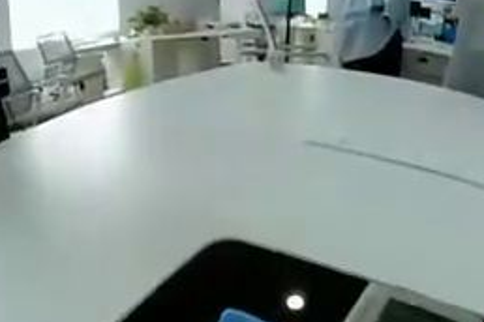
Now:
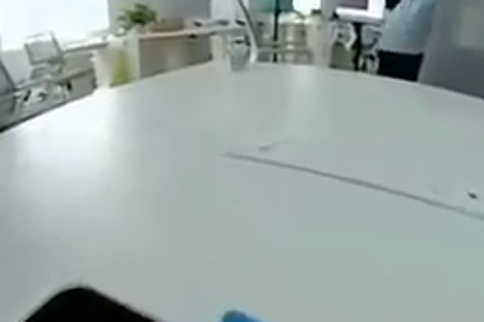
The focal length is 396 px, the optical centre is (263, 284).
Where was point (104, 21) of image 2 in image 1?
[114, 23]
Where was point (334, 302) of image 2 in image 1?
[431, 253]
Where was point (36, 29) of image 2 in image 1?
[49, 28]
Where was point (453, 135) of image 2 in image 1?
[483, 134]
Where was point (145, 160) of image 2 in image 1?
[224, 143]
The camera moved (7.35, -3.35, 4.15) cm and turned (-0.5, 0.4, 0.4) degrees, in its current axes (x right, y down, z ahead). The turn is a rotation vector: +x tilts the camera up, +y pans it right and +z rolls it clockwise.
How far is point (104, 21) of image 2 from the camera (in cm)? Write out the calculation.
In image 1: (114, 23)
Lens distortion: too large to triangulate
Depth by eye ≈ 436.4 cm
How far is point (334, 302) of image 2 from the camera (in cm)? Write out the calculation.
In image 1: (431, 253)
Lens distortion: too large to triangulate
Depth by eye ≈ 21.1 cm
